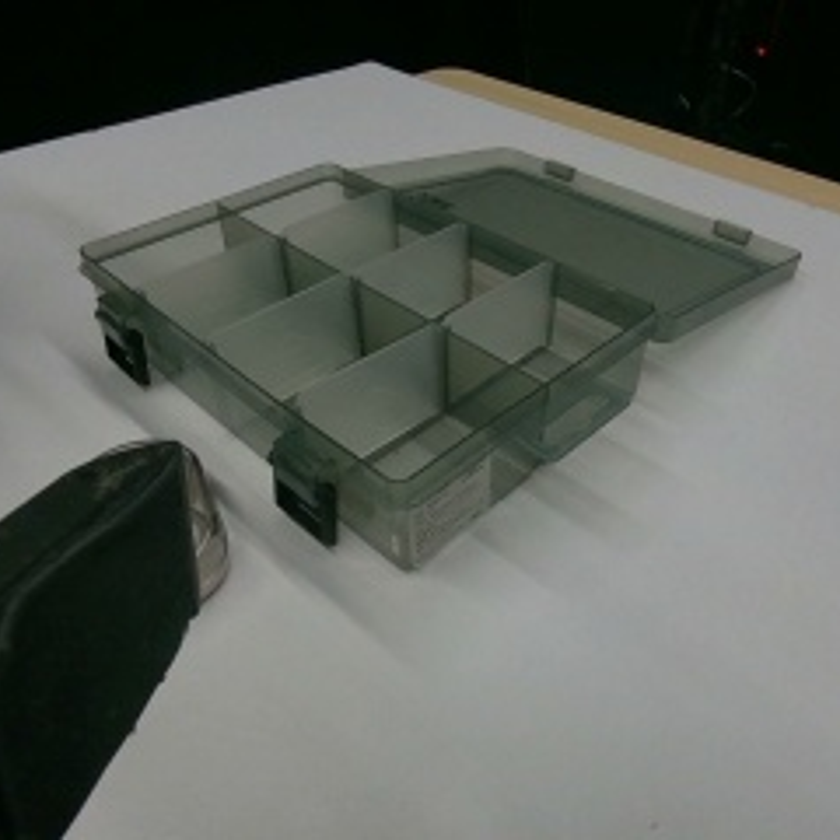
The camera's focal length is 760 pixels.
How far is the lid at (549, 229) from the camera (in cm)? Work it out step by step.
True size ≈ 20.3 cm
Endpoints: (375, 168), (744, 298)
Size in the image = √((744 − 375)² + (298 − 168)²) = 391 px
Depth = focal length × true size ÷ size in the image = 760 × 20.3 ÷ 391 = 39.5 cm
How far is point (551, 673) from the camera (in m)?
0.21
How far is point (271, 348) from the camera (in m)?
0.28
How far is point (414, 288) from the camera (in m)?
0.32
